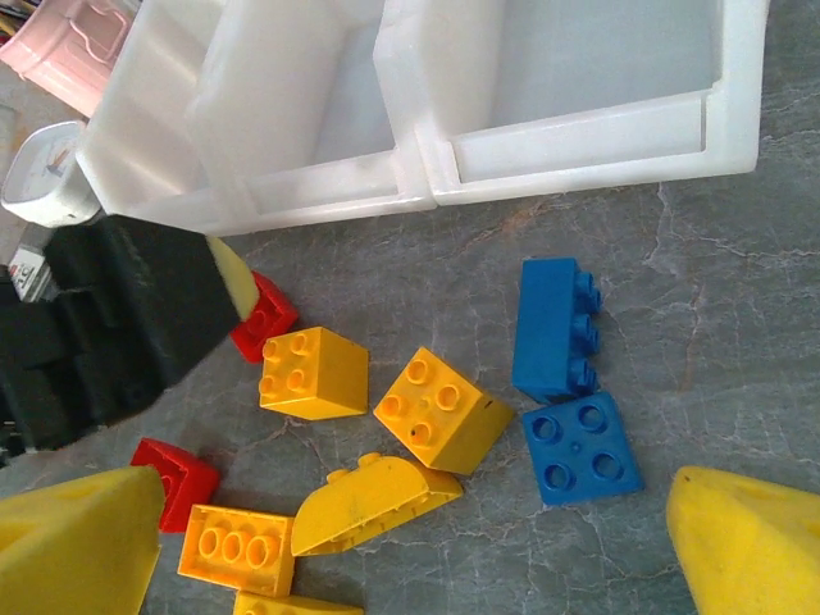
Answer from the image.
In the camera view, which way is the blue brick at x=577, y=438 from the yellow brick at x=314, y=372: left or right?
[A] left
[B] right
[B]
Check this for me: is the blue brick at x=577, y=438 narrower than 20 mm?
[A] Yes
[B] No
[B]
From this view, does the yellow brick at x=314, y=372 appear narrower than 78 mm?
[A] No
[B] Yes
[B]
